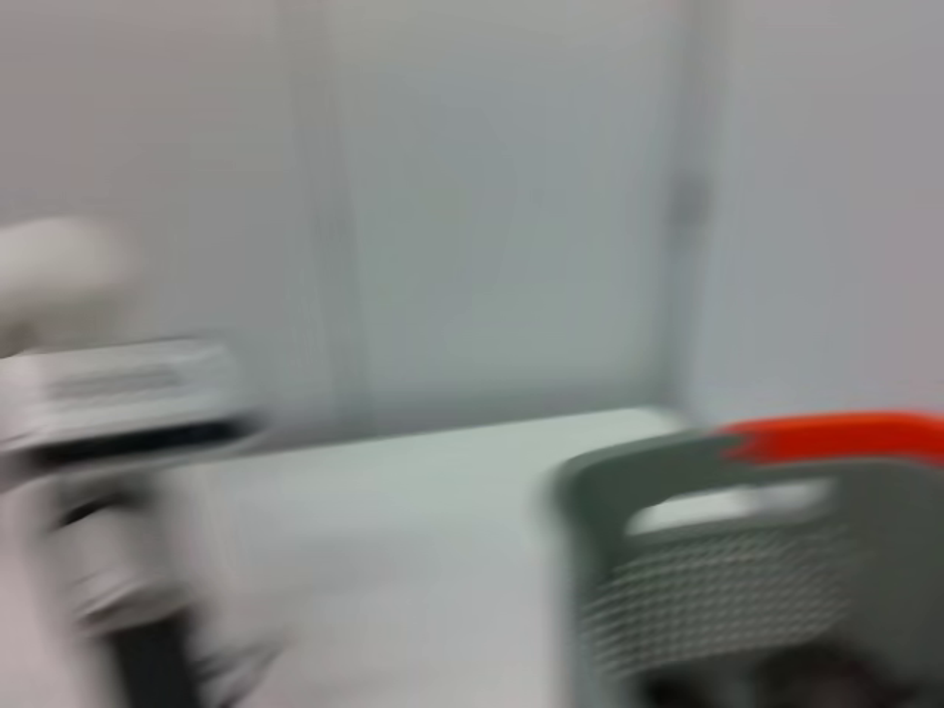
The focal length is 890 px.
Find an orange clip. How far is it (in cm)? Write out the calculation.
Location: (834, 434)
Edge pixels: (833, 413), (833, 457)
Span in the image = 457 - 413 = 44 px
Actual span: about 2.5 cm
Distance = focal length * actual span / span in the image = 890 * 2.5 / 44 = 50.6 cm
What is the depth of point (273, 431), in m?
0.811
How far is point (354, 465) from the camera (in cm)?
74.8
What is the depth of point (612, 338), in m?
0.841
